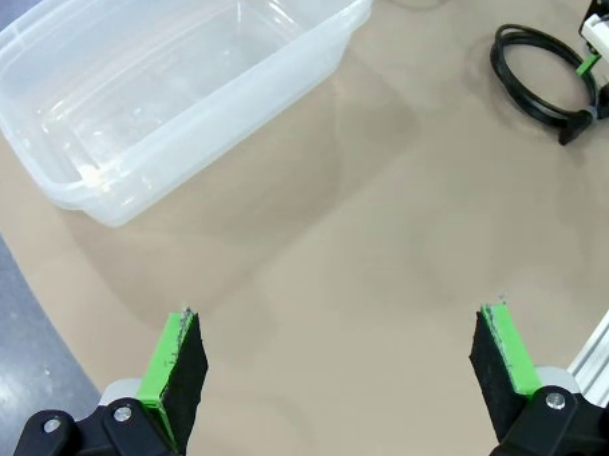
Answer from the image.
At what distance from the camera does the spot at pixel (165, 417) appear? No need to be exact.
0.10 meters
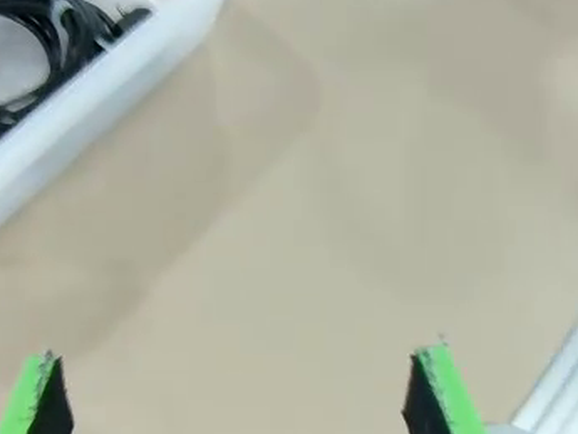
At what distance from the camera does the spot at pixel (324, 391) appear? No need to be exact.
0.41 meters
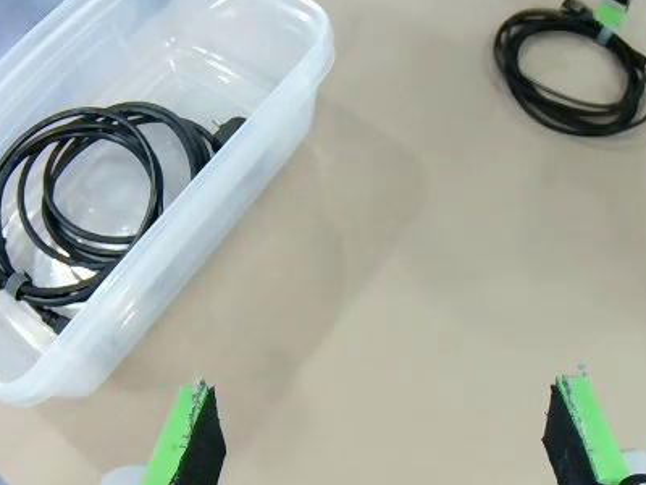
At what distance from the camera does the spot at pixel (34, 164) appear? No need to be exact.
0.46 meters
